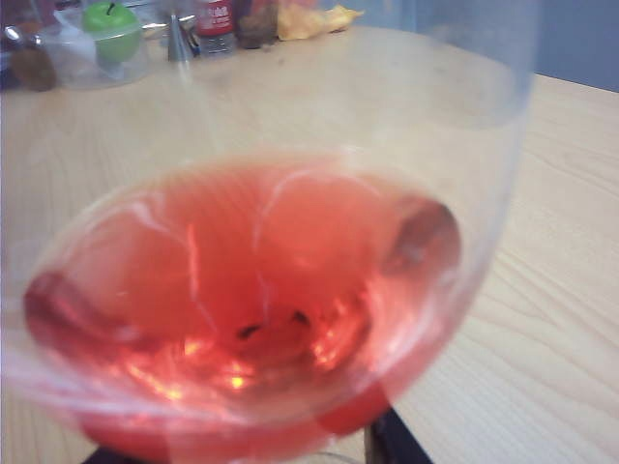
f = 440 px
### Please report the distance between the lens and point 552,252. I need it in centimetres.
27.7 cm

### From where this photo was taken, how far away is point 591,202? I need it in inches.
12.7 in

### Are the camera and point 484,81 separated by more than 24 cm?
Yes

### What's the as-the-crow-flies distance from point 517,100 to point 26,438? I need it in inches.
21.7 in

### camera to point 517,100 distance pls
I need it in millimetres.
523 mm

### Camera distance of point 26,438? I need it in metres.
0.199 m

